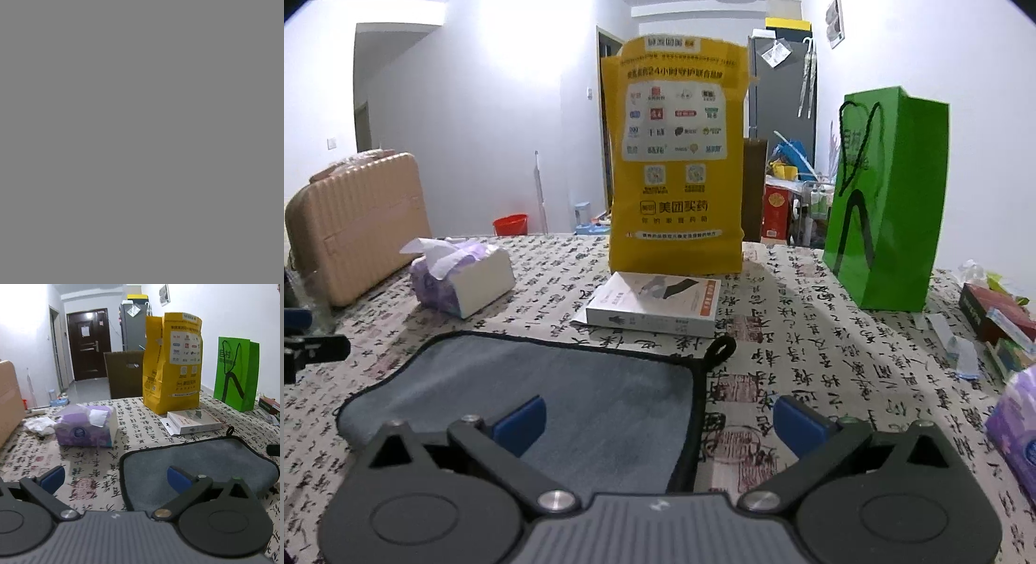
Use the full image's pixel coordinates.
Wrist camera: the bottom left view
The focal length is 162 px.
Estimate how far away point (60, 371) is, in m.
3.532
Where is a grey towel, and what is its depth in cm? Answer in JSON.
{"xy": [199, 463], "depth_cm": 26.4}
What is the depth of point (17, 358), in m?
2.155
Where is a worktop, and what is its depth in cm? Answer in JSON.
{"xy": [139, 422], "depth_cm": 45.3}
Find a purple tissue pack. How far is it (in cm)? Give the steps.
Location: (87, 428)
Edge pixels: (85, 446), (86, 405)
Span in pixels = √((86 − 85)² + (446 − 405)²) = 41 px
Actual span ≈ 9.2 cm
Depth = focal length × actual span / span in pixels = 162 × 9.2 / 41 = 36.4 cm
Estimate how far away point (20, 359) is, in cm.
218.1
